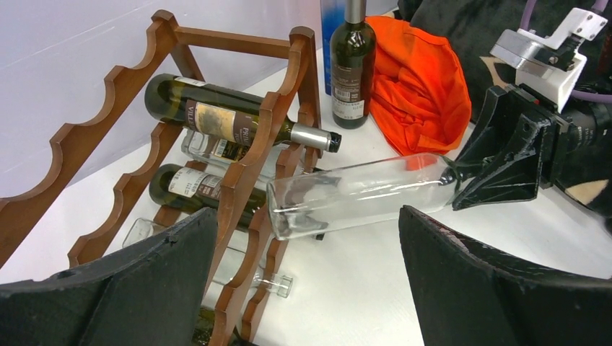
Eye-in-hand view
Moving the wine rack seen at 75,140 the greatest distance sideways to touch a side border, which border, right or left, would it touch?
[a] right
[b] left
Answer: a
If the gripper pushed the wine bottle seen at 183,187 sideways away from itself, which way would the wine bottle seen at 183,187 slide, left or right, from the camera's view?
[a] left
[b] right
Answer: a
